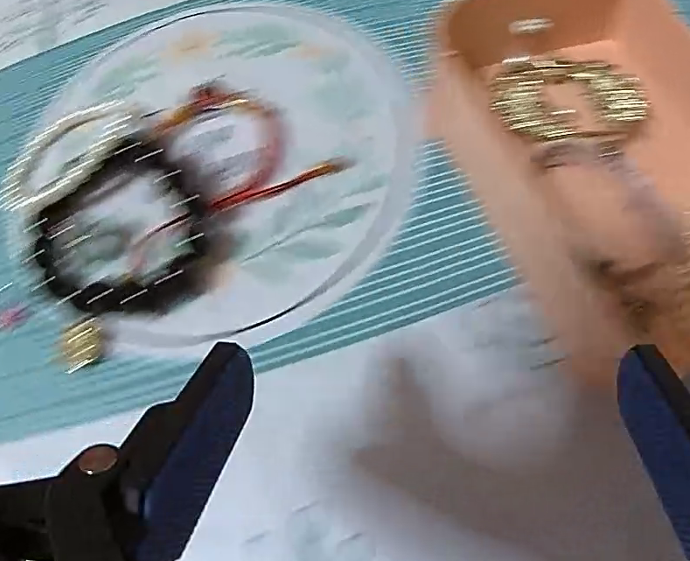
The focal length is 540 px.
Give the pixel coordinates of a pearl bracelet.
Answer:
[61, 159]

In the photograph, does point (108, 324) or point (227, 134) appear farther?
point (227, 134)

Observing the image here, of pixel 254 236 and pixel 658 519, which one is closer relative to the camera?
pixel 658 519

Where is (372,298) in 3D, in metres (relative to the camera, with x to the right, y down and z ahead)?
(0.010, 0.006, 0.198)

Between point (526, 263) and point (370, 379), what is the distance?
0.227ft

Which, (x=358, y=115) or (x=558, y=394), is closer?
(x=558, y=394)

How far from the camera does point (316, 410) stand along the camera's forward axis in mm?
182

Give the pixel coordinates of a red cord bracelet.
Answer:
(240,159)

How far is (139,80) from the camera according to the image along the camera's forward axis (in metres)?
0.256

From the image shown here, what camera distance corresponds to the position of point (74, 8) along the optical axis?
293mm

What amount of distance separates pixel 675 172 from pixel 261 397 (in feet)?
0.669

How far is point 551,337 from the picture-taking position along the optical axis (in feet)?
0.611

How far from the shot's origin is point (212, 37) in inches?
10.51

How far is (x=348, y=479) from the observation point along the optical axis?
0.561 ft

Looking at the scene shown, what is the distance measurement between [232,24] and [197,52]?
0.089 feet

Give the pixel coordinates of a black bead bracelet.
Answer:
[118,238]

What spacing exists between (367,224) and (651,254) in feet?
0.386

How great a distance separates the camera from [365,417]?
180 mm

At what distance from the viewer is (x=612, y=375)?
16.2cm

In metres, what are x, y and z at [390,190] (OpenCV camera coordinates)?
(0.018, -0.037, 0.218)
